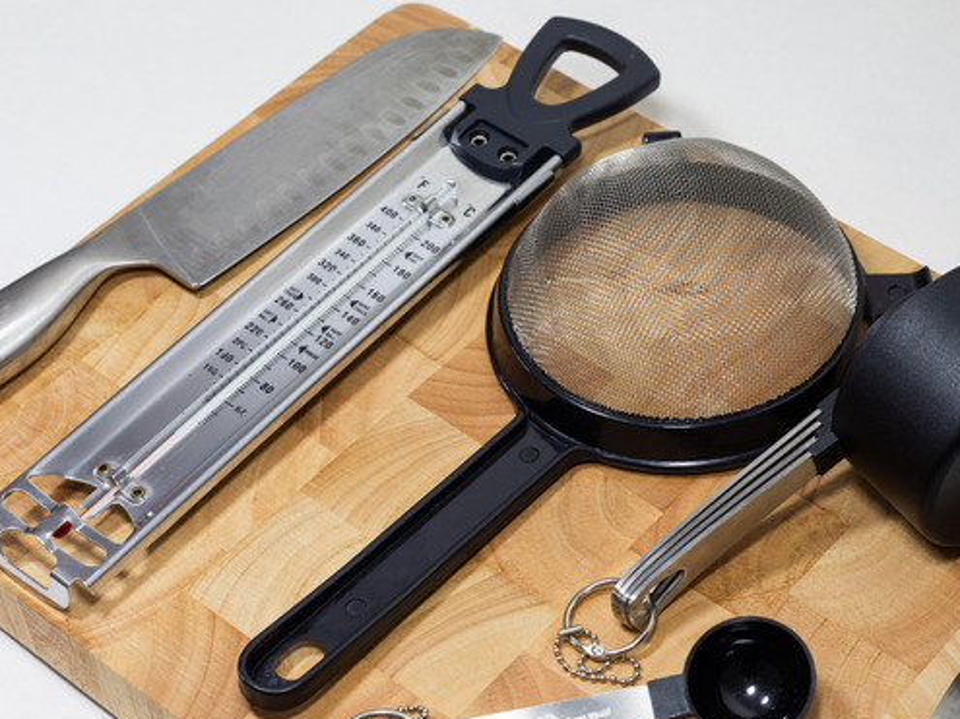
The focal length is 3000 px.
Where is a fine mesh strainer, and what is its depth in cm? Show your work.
Location: (611, 367)
Endpoints: (245, 692), (809, 192)
Size in the image = √((809 − 245)² + (692 − 192)²) = 754 px
Actual size ≈ 25.2 cm
Depth = focal length × actual size / size in the image = 3000 × 25.2 / 754 = 100.3 cm
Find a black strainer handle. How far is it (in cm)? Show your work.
Location: (402, 564)
Endpoints: (247, 696), (557, 437)
Size in the image = √((557 − 247)² + (696 − 437)²) = 404 px
Actual size ≈ 13.1 cm
Depth = focal length × actual size / size in the image = 3000 × 13.1 / 404 = 97.3 cm
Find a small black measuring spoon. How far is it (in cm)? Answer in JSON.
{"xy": [710, 690], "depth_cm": 94.7}
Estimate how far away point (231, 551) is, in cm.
98.6
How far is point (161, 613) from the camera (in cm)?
97.1
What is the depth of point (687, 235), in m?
1.021
